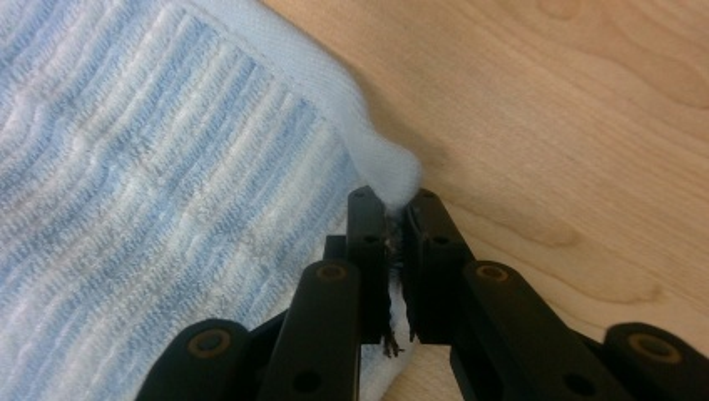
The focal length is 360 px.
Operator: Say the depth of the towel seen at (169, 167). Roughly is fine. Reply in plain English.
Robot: It's about 0.11 metres away.
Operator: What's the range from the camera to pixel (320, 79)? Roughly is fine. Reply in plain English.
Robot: It's 0.11 metres away.
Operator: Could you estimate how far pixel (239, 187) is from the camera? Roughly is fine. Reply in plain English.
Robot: Looks like 0.11 metres.
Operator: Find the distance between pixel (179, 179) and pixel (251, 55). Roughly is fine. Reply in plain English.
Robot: 0.04 metres
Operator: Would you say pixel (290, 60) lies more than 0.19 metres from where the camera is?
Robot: no
